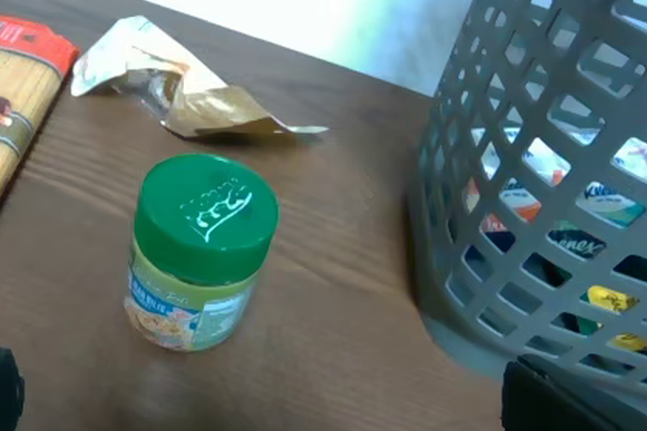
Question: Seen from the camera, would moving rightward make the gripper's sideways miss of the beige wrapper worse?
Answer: yes

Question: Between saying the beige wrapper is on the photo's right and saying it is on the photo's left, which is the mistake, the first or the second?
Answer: the first

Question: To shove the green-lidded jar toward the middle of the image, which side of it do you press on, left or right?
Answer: left

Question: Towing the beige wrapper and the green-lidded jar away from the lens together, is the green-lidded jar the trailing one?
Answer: yes

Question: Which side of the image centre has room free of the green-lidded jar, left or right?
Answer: right

